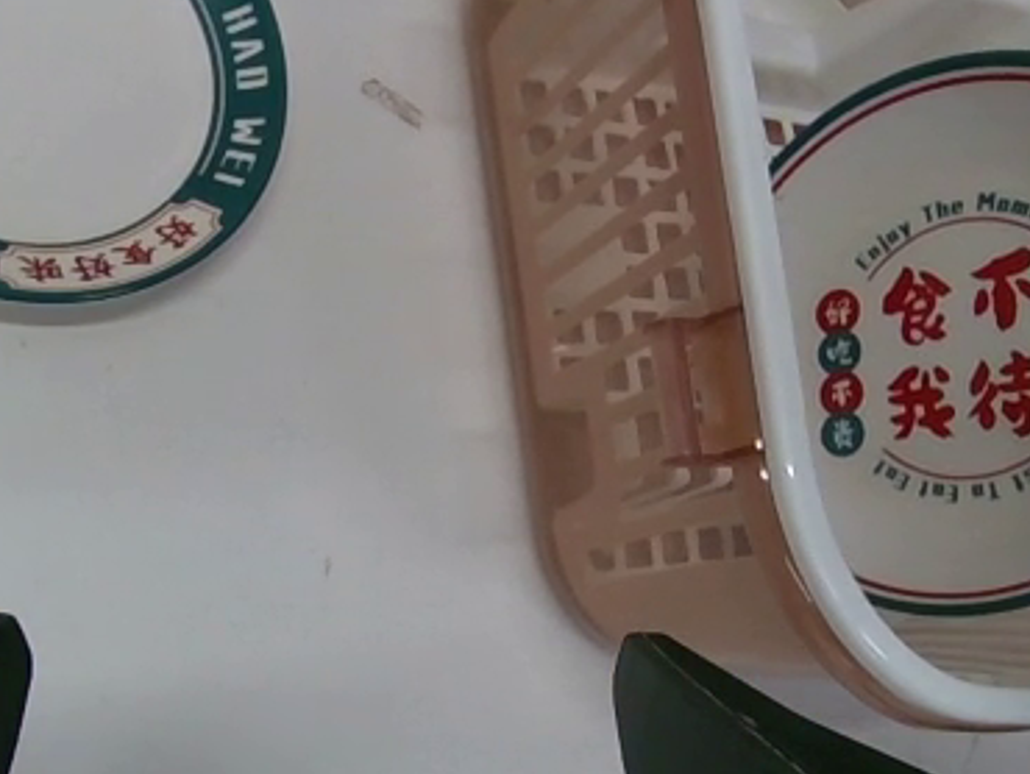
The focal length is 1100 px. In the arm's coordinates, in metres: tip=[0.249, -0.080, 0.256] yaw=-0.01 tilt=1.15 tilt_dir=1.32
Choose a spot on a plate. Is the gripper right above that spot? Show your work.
Plate: pixel (986, 199)
Going straight down, the gripper lands at: (8, 706)
Offset right in the image ~ 0.273 m
Offset up in the image ~ 0.166 m
Image right, in the arm's axes = (cos(yaw), sin(yaw)) = (cos(-0.01), sin(-0.01)) = (1.000, -0.010)
Image up, in the arm's axes = (-sin(yaw), cos(yaw)) = (0.010, 1.000)
Move = offset right * image right + offset up * image up = 0.273 * (1.000, -0.010) + 0.166 * (0.010, 1.000) = (0.275, 0.163) m
Goal = tip + move = (0.249, -0.080) + (0.275, 0.163) = (0.524, 0.083) m
Distance to move = sqrt(0.275**2 + 0.163**2) = 0.320 m
Lined up (within 0.02 m)? 0.320 >= 0.02, so no
